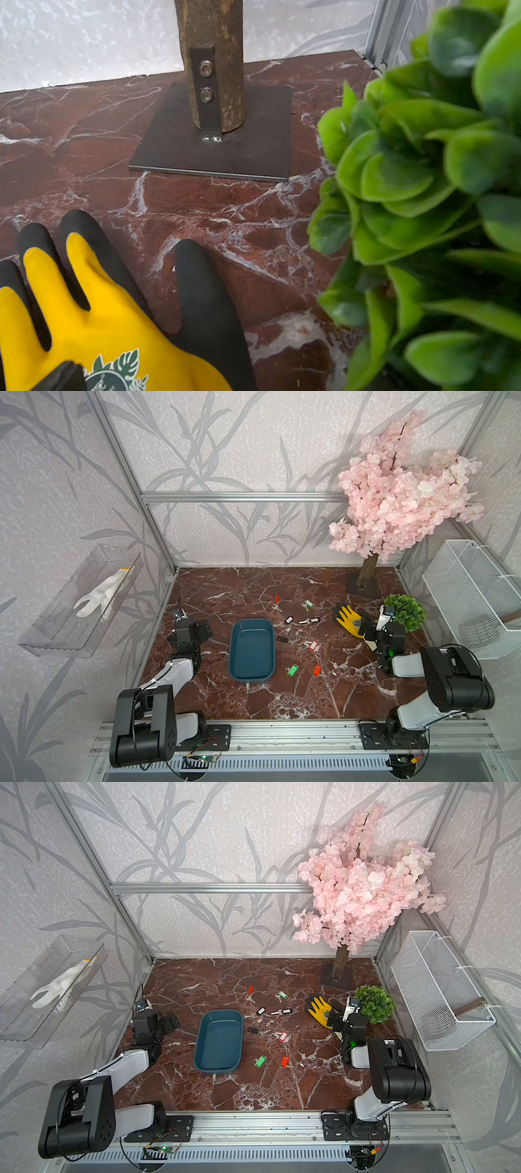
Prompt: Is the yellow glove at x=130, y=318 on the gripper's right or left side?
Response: left

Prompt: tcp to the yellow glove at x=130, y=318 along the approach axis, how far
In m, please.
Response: 0.044

